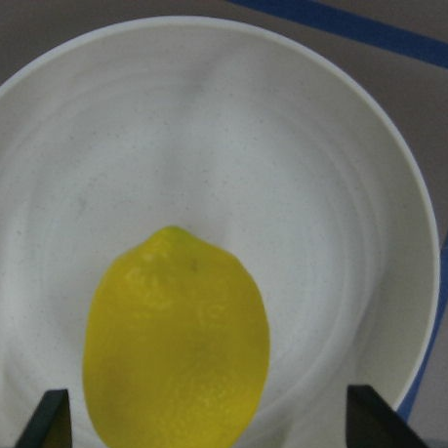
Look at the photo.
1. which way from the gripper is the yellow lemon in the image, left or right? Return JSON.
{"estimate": "left"}
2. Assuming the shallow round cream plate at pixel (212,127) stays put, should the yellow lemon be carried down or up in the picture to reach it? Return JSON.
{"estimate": "up"}
